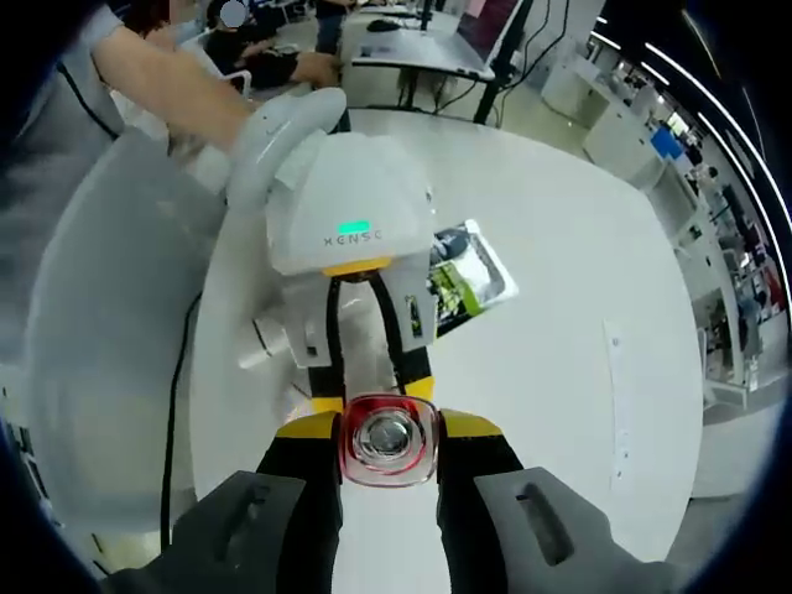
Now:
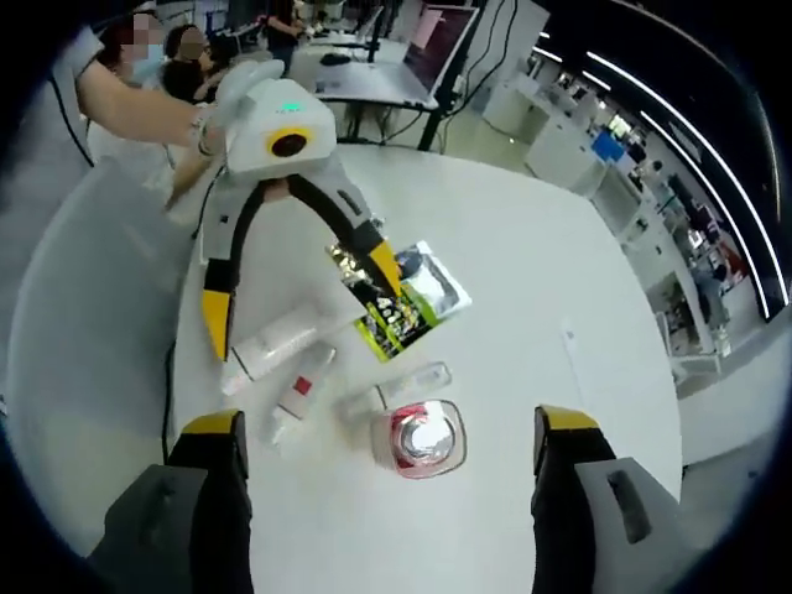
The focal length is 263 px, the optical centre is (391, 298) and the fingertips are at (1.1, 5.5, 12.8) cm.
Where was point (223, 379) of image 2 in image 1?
[242, 352]
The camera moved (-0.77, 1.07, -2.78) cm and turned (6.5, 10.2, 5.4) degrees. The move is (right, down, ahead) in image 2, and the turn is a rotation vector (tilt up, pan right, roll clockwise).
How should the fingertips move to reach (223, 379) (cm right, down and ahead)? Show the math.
Match in image 1: (242, 352)
Lens distortion: too large to triangulate
Estimated depth: about 21.4 cm
Right of the camera: about -16.8 cm
Down from the camera: about 8.1 cm
From the fingertips = (right, down, depth) - fingertips = (-16.8, 8.1, 21.4) - (1.1, 5.5, 12.8) = (-17.9, 2.6, 8.6) cm
Between the fingers? no
